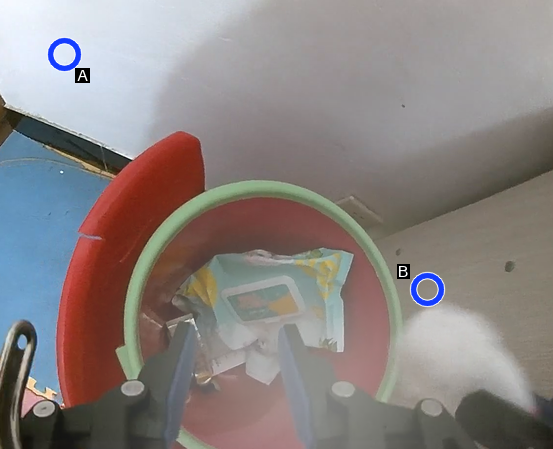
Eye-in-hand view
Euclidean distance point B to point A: 62.1 centimetres
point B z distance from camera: 35.3 centimetres
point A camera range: 32.0 centimetres
